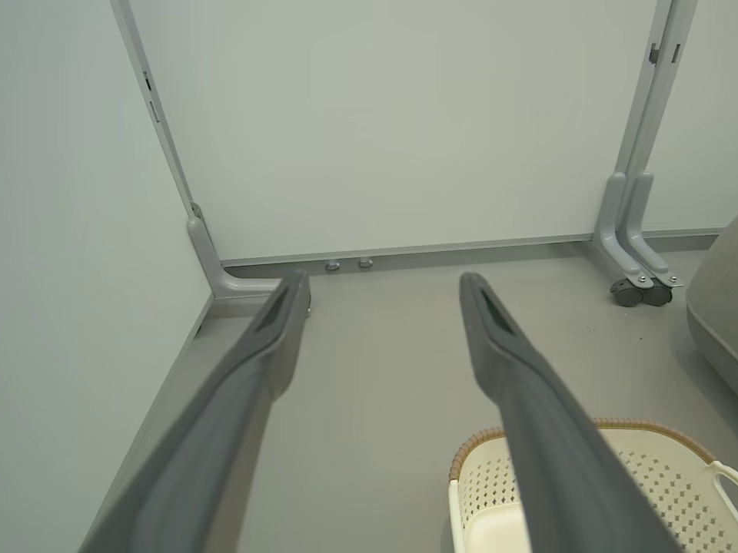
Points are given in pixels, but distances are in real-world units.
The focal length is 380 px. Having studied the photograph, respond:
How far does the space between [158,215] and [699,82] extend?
1060 millimetres

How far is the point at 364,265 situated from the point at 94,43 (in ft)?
2.221

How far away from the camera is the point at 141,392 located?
55.3 centimetres

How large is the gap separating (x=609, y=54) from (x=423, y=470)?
81.5 cm

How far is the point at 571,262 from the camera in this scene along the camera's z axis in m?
0.938

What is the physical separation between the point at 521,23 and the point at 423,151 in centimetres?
28.4

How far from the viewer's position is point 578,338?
2.424ft

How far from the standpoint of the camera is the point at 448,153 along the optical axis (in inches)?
30.75

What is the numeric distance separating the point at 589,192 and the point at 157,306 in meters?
0.914

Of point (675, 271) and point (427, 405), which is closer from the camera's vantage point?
point (427, 405)

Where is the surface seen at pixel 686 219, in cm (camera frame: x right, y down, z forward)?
(78.3, -14.0, 88.7)

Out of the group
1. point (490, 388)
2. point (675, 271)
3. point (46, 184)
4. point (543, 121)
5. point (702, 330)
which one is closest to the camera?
point (490, 388)

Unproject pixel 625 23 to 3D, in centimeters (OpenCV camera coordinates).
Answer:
(47.6, -46.9, 65.2)

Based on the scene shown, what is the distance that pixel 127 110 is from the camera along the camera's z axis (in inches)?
21.57

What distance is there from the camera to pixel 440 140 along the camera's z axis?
76.7 centimetres

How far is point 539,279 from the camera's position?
893 millimetres

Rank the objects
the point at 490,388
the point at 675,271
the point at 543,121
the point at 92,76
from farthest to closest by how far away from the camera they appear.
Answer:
1. the point at 675,271
2. the point at 543,121
3. the point at 92,76
4. the point at 490,388

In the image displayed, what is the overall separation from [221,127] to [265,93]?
0.375 feet

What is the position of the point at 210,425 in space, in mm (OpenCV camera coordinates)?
(-26, 25, 63)

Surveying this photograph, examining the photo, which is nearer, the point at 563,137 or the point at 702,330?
the point at 702,330

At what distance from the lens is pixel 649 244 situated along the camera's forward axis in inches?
36.68

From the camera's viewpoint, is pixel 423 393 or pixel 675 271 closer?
pixel 423 393

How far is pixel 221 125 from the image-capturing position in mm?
731
